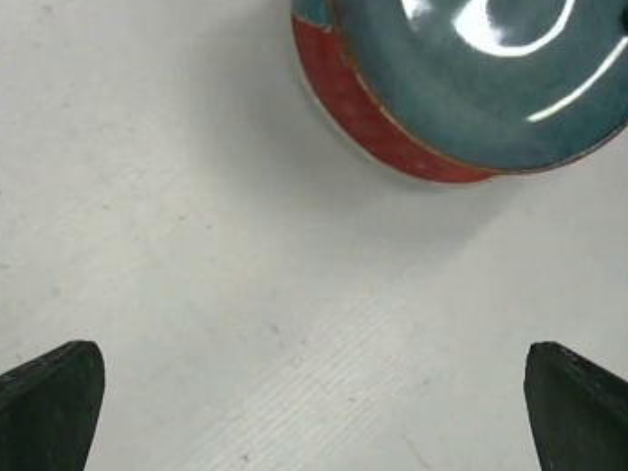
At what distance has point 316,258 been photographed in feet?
1.475

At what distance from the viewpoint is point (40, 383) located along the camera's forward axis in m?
0.121

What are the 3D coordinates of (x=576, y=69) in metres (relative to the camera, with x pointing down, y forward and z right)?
(-0.097, 0.414, 0.154)

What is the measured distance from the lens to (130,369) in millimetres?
396

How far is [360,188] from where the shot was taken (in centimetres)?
47.1

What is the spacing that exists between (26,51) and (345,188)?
0.676 feet

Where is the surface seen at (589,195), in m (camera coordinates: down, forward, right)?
(-0.031, 0.543, 0.214)

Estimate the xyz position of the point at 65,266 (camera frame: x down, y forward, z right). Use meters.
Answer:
(0.017, 0.394, -0.137)

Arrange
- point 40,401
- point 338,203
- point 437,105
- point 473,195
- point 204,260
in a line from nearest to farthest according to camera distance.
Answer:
point 40,401 → point 437,105 → point 204,260 → point 338,203 → point 473,195

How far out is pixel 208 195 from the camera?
43.2 centimetres

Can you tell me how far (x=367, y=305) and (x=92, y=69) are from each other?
21.9 cm

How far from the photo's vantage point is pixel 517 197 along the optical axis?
517 mm

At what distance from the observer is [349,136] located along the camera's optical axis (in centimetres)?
47.5

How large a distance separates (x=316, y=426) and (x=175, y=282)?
0.122 meters

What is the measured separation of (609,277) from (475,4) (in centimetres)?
24.8

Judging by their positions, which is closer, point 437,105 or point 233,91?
point 437,105

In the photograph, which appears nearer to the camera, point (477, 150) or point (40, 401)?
point (40, 401)

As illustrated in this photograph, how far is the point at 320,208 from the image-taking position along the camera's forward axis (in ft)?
1.500

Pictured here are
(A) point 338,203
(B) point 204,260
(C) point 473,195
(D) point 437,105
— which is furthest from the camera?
(C) point 473,195

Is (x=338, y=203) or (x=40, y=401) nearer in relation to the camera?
(x=40, y=401)

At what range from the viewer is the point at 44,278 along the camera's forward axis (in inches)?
15.30

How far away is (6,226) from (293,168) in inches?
6.78

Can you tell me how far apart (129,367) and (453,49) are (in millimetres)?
256
